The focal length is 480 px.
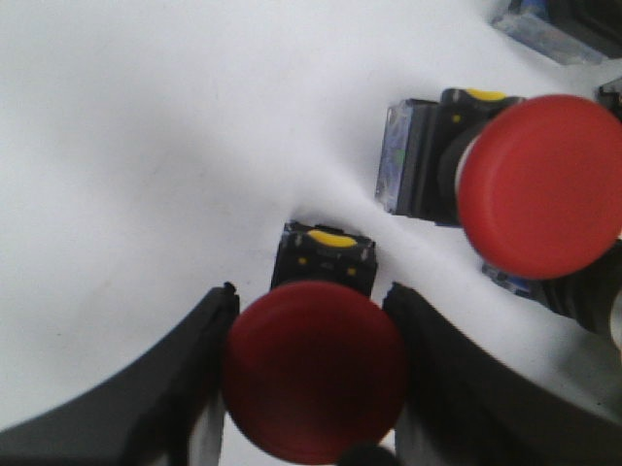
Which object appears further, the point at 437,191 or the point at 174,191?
the point at 174,191

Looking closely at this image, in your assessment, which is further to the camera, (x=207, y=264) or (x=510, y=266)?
(x=207, y=264)

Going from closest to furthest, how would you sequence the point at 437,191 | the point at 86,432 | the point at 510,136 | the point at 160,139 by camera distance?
the point at 86,432 < the point at 510,136 < the point at 437,191 < the point at 160,139

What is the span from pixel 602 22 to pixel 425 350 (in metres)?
0.10

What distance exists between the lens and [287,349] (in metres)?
0.10

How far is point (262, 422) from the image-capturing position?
0.10 m

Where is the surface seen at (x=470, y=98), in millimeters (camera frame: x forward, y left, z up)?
(127, -42, 30)

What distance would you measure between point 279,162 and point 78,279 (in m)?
0.08

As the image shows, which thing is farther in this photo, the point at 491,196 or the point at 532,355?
the point at 532,355

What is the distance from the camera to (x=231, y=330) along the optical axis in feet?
0.34

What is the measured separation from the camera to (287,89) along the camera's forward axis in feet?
0.52

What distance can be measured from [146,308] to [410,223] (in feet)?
0.32

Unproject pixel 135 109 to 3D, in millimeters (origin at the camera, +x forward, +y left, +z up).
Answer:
(153, 56, 33)

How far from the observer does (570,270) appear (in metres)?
0.10

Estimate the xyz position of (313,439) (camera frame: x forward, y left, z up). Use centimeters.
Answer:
(9.8, 0.0, -4.7)

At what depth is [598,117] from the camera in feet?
0.31

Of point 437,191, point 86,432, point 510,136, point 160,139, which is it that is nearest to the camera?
point 86,432

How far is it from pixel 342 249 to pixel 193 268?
0.183 ft

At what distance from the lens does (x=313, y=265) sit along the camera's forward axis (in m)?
0.14

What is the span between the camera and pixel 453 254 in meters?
0.18

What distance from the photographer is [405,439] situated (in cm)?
10.4

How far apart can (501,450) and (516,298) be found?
134 mm

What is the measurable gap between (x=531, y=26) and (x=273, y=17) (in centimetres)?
8.1
